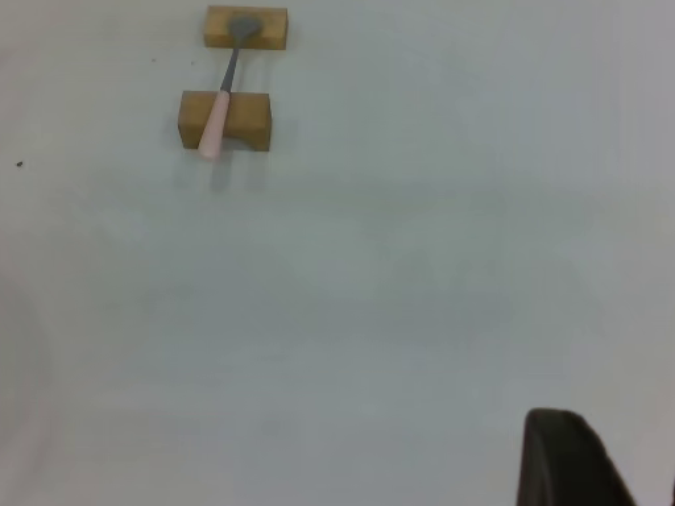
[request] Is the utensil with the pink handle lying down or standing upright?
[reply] Lying down, across two blocks
[request] Give the depth of point 426,203 relative to the camera.
[reply] 54.2 centimeters
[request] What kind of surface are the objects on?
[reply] They are on a smooth, pale grey surface.
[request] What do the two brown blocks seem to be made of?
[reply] They seem to be made of wood.
